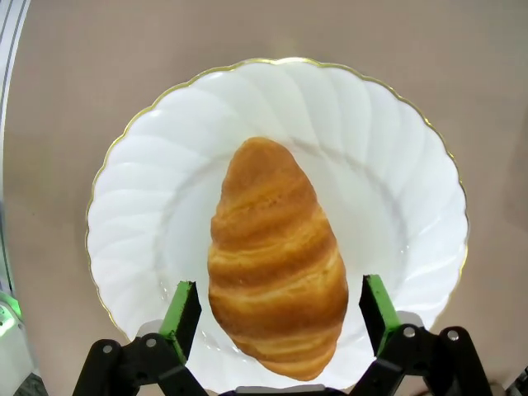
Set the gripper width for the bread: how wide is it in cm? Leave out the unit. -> 6.2
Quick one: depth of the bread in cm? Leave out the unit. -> 11.9
